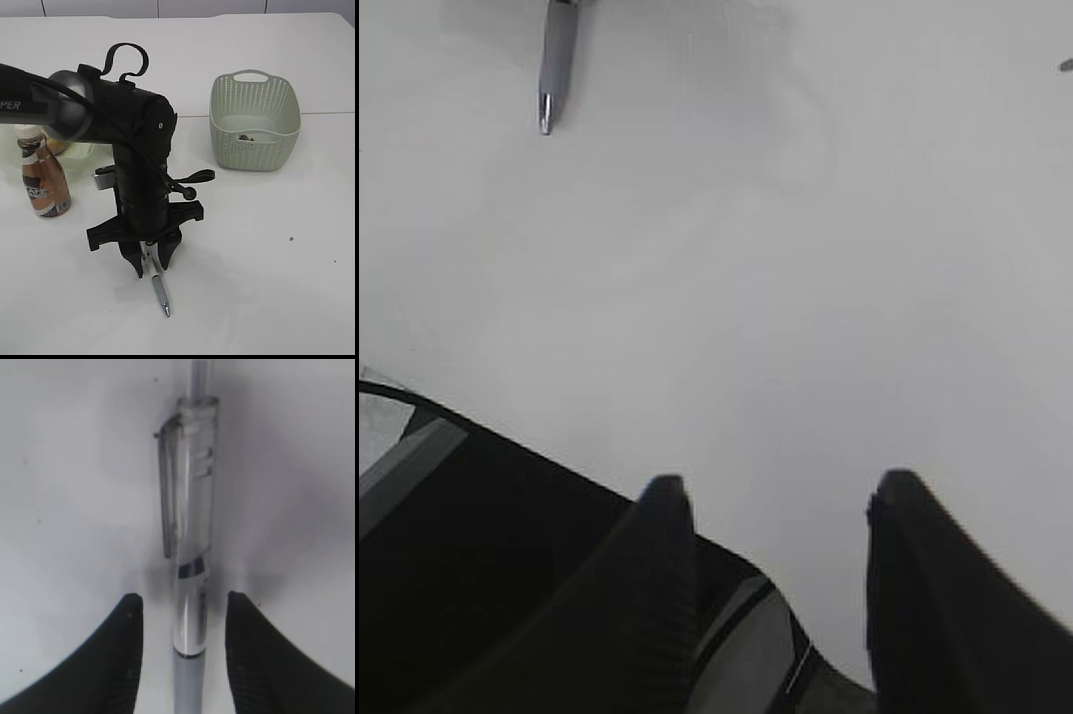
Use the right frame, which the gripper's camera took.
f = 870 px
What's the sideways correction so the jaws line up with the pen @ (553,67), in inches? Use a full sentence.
The lateral shift required before the jaws line up with the pen @ (553,67) is 3.4 inches to the left.

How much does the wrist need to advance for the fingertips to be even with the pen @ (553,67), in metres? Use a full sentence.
Measured along the approach axis, the fingertips are short of the pen @ (553,67) by 0.279 metres.

